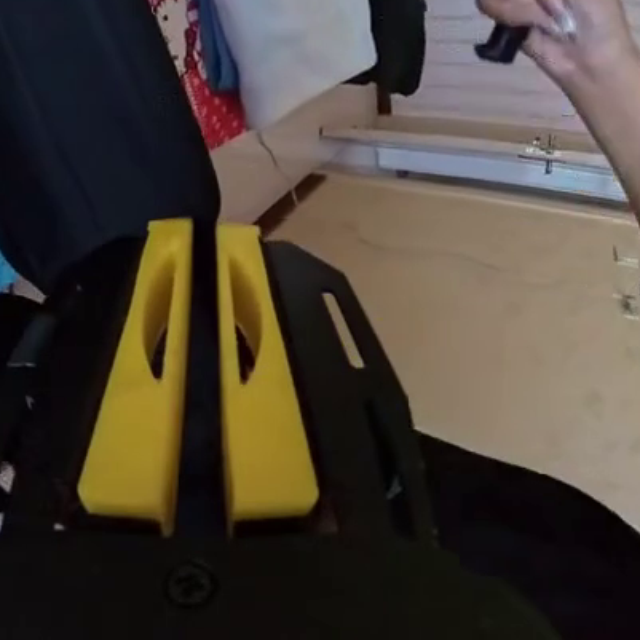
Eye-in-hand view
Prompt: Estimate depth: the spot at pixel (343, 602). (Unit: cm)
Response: I'd estimate 5.3 centimeters.

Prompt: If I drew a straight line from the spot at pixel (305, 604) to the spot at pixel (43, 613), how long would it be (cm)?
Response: My estimate is 3.2 centimeters.

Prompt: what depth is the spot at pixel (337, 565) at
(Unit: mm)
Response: Around 57 millimeters.

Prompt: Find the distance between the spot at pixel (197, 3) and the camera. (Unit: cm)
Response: Around 32.4 centimeters.

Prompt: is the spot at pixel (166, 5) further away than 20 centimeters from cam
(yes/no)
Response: Yes.

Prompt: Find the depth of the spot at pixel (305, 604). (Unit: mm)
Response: I'd estimate 52 millimeters.

